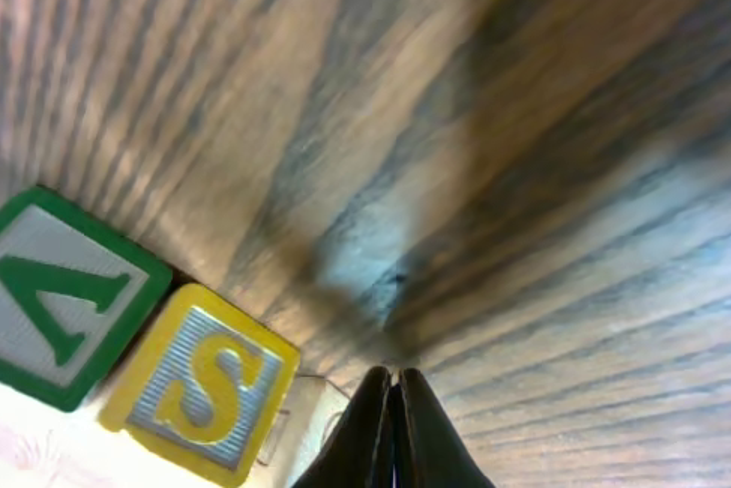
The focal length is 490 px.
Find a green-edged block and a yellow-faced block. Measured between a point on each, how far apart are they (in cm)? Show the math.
Green-edged block: at (38, 298), depth ~ 8.0 cm
Yellow-faced block: at (204, 382), depth ~ 9.1 cm
Gap in the image plane ~ 2.9 cm
Depth gap = 9.1 - 8.0 = 1.1 cm
Total distance = sqrt(gap in the image plane**2 + depth gap**2) = sqrt(2.9**2 + 1.1**2) = 3.1 cm
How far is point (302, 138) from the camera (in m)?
0.060
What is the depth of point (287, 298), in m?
0.091
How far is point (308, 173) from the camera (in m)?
0.064
